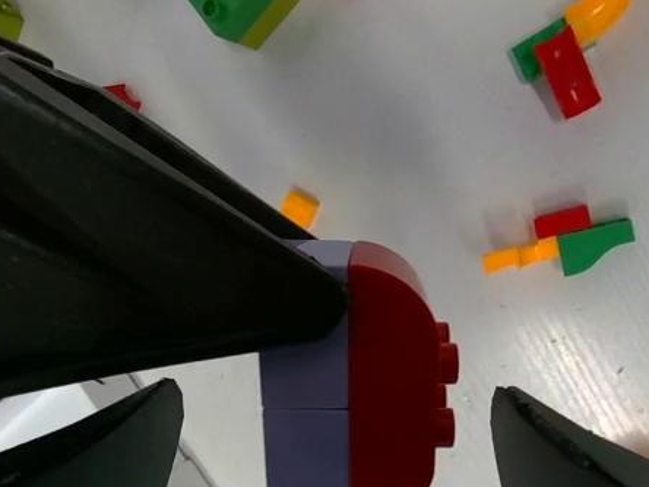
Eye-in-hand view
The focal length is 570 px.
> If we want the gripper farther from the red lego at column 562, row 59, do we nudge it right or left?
Left
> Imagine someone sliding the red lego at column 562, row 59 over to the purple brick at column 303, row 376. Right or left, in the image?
Left
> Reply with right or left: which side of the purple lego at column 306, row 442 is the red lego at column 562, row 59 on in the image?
Right
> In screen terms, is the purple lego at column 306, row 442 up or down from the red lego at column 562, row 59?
Down
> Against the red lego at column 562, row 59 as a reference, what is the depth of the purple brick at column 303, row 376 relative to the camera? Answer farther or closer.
Closer
